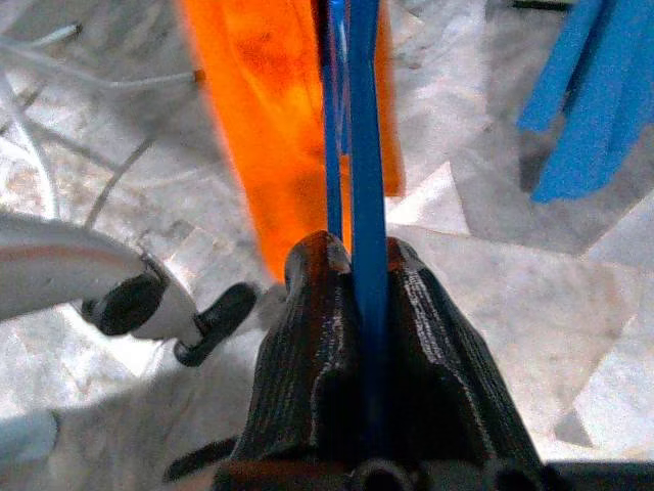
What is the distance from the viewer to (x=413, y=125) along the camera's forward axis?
2.745 ft

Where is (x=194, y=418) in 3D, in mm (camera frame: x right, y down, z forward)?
(-226, 300, 713)

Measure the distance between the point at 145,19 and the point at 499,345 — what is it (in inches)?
45.30

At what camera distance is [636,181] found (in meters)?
0.72

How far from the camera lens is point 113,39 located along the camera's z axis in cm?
108.4

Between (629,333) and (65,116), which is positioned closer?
(629,333)

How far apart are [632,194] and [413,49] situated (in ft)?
1.69

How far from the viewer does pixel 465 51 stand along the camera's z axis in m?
0.88

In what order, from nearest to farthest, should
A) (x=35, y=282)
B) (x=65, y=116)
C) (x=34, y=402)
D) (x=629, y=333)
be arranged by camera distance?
(x=35, y=282) → (x=629, y=333) → (x=34, y=402) → (x=65, y=116)

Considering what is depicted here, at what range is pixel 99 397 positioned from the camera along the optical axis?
30.01 inches

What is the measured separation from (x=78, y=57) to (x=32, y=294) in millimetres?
998

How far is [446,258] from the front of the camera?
73.5cm

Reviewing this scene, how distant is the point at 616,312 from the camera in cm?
66.0

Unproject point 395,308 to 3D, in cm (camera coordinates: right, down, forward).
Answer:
(1.1, 1.0, 6.5)

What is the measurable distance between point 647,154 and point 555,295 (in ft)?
1.04

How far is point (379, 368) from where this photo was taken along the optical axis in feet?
0.21

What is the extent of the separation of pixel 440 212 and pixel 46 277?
0.62 m

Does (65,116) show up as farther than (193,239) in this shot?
Yes

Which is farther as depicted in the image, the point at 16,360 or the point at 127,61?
the point at 127,61

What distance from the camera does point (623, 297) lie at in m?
0.67

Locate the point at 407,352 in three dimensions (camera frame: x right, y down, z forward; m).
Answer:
(0.012, 0.016, 0.060)

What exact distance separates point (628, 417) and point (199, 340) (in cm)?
67.4

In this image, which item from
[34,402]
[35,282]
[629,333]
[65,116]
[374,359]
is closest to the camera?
[374,359]
